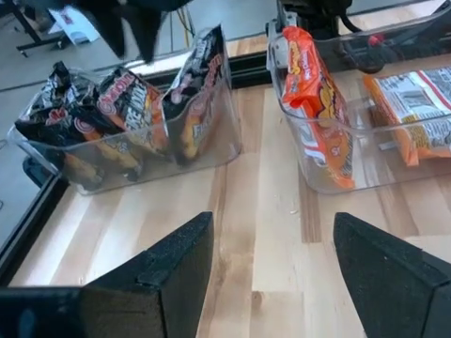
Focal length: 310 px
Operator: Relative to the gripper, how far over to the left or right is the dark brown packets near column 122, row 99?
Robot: 16.5 centimetres left, approximately.
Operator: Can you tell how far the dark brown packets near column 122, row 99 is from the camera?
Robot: That's 37.4 centimetres.
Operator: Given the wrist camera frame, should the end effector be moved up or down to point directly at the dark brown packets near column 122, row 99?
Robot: Shift up, then it points at the dark brown packets near column 122, row 99.
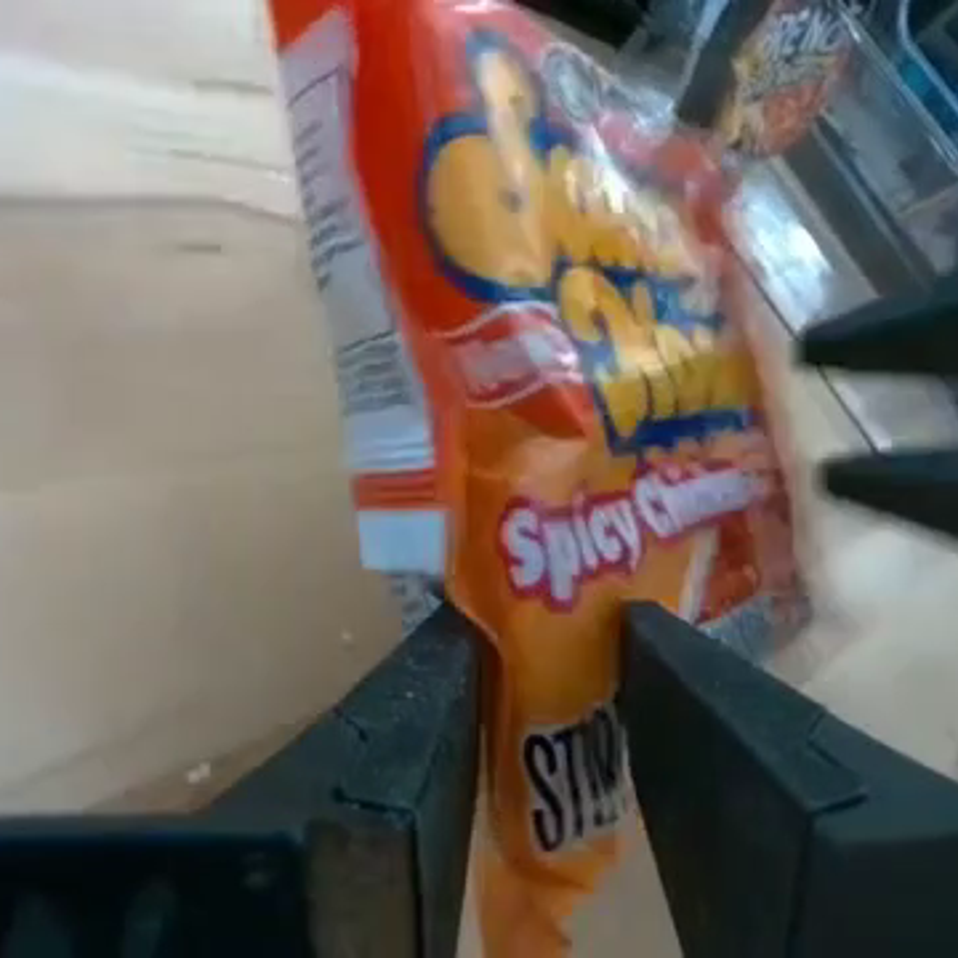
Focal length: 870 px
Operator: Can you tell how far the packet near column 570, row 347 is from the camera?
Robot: That's 11.2 centimetres.
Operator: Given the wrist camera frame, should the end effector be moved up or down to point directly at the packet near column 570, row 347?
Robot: Shift up, then it points at the packet near column 570, row 347.
